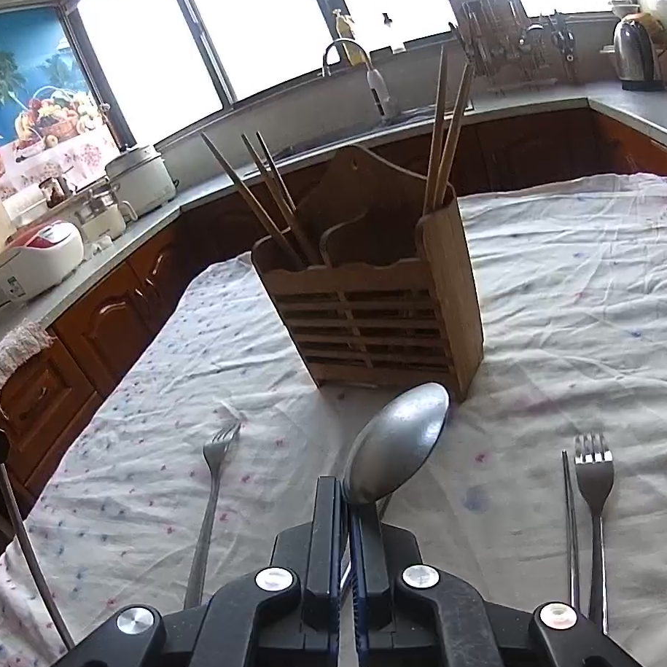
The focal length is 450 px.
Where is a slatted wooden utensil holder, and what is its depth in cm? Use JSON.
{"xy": [387, 312], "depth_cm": 31.2}
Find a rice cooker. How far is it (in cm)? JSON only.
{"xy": [51, 249], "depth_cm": 119.0}
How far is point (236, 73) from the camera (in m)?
1.796
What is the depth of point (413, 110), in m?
1.549
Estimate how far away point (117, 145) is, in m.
2.039
